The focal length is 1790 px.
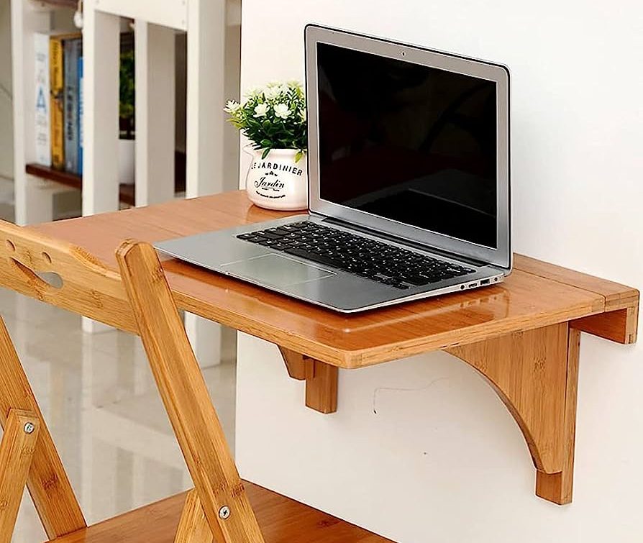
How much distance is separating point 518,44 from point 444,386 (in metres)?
0.45

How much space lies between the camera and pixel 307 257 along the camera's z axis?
6.06ft

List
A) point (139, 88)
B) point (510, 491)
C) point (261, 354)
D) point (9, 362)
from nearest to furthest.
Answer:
point (9, 362) → point (510, 491) → point (261, 354) → point (139, 88)

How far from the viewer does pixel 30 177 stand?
4.48 m

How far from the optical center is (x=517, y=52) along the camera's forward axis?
1.92m

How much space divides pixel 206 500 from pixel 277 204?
69cm

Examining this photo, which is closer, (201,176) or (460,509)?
(460,509)

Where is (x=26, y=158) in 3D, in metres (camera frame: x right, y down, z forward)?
(-0.73, -0.28, 4.47)

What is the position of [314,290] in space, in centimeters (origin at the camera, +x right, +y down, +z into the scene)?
(-1, 2, 170)

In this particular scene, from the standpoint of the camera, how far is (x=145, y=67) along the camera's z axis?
3.90 metres

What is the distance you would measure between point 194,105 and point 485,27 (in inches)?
66.0

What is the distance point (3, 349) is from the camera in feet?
5.67

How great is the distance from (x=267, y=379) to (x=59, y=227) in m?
0.53

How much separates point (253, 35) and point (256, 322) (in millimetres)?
823

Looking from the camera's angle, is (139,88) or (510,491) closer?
(510,491)

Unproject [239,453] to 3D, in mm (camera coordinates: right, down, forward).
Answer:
(-117, 260, 2568)

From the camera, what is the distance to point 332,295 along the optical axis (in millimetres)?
1674

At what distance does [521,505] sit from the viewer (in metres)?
2.06

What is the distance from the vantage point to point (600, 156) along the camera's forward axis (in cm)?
183

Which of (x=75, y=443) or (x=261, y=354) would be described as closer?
(x=261, y=354)

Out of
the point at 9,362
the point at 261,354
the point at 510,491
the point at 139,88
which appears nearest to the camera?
the point at 9,362

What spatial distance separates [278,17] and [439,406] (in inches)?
21.4

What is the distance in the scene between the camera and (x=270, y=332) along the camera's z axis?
160 cm
